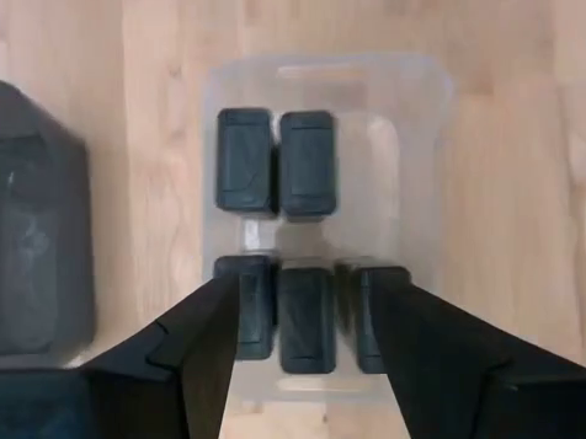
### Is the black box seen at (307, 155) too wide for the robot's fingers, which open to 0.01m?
yes

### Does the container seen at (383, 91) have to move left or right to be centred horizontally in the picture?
left

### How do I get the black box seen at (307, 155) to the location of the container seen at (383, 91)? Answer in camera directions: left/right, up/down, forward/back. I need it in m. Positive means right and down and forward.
[0.067, -0.064, 0.085]

